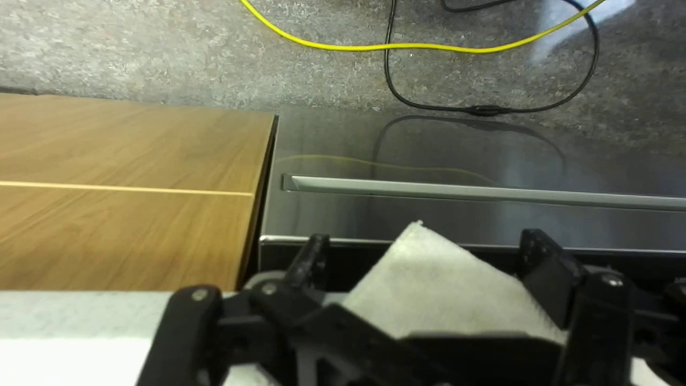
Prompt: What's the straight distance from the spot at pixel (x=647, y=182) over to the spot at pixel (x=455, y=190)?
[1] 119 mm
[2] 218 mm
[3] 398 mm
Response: 2

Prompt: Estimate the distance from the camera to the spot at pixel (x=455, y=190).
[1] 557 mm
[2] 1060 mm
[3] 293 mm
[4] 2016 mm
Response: 3

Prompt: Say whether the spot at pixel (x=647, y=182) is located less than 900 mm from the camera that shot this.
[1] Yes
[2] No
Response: 1

